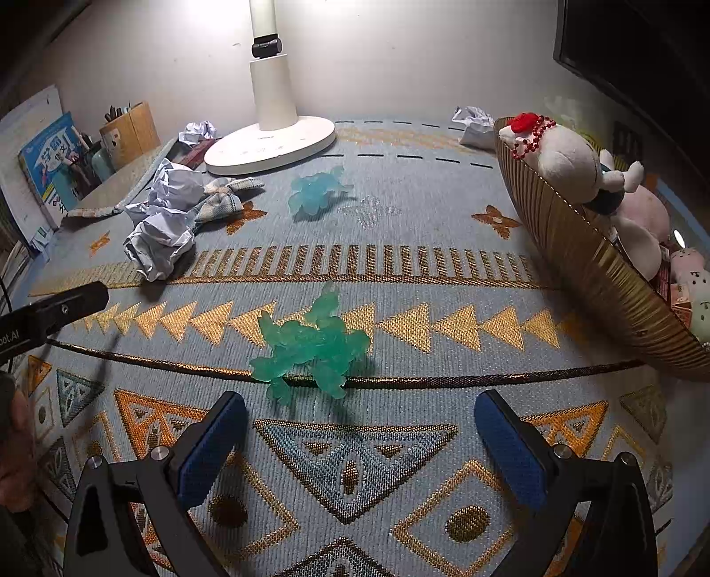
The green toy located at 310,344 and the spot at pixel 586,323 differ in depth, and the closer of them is the green toy located at 310,344.
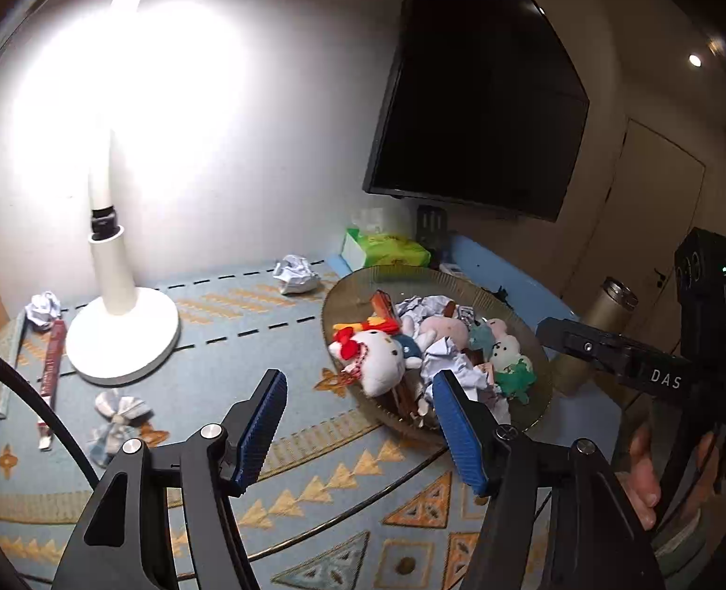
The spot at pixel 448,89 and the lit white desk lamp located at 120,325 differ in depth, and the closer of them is the lit white desk lamp located at 120,325.
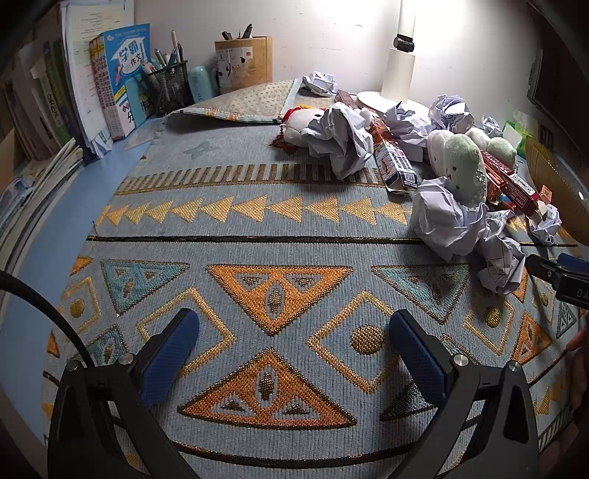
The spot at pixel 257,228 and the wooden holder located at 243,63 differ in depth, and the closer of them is the spot at pixel 257,228.
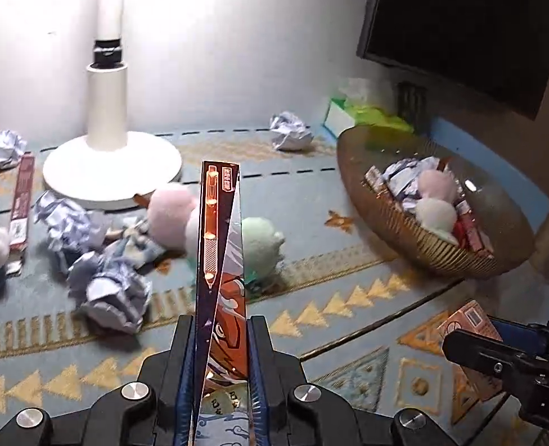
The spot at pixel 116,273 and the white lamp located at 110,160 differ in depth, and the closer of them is the spot at pixel 116,273.
